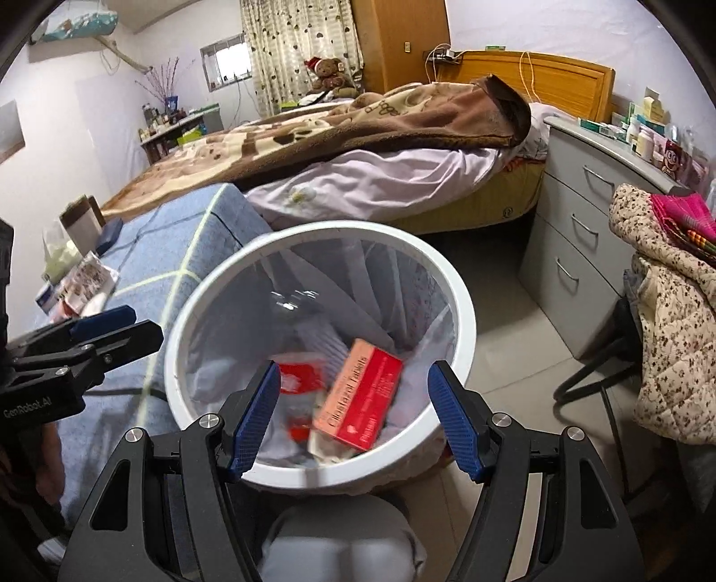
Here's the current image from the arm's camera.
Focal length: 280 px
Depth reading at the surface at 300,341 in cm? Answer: 30.7 cm
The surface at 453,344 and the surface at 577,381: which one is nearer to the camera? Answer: the surface at 453,344
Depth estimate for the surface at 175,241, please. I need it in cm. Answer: 33.1 cm
